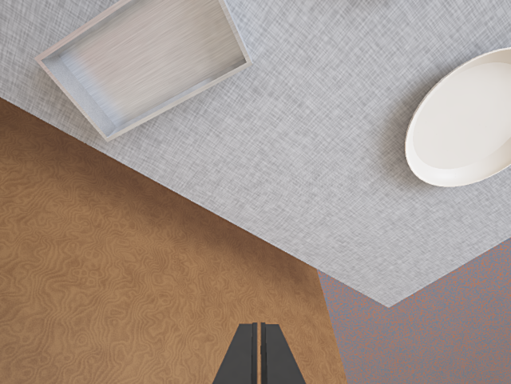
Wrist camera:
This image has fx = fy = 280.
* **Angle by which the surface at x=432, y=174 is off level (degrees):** 39
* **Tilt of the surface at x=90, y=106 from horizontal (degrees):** 90
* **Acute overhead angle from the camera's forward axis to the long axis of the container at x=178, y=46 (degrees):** 67
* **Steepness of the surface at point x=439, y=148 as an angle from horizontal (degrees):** 0
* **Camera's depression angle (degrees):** 55
